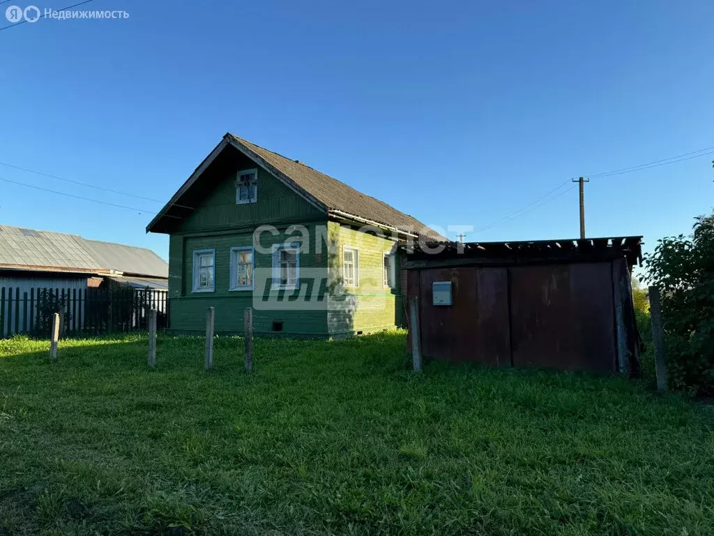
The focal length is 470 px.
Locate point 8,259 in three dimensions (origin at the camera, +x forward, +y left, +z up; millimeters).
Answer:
(18031, 13425, 308)

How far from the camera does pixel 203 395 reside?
7.04 metres

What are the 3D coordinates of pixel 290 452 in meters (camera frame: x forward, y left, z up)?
(4.46, 0.63, -1.76)

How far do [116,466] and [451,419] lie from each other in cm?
346

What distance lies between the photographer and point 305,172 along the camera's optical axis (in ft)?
61.0

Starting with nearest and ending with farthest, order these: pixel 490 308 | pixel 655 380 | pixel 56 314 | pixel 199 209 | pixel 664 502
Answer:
1. pixel 664 502
2. pixel 655 380
3. pixel 490 308
4. pixel 56 314
5. pixel 199 209

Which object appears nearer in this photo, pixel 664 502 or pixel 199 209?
pixel 664 502

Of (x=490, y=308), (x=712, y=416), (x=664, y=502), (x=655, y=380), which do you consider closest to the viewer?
(x=664, y=502)

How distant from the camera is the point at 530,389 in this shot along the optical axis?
6.49m

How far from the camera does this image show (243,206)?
1591 cm

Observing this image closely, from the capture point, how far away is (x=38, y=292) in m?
15.7

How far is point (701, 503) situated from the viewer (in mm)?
3312

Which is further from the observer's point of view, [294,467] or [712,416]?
[712,416]

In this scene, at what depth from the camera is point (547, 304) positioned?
8.11 meters

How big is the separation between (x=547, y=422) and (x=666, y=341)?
121 inches

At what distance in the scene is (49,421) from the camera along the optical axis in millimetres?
5723

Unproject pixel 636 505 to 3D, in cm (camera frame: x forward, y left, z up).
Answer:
(327, -196, -166)

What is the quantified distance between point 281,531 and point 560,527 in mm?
1834

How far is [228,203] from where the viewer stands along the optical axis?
16.2 metres

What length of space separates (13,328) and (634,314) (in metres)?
18.1

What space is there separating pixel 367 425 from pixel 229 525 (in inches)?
92.9

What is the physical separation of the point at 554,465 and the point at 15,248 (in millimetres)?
22083

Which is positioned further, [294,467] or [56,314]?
[56,314]
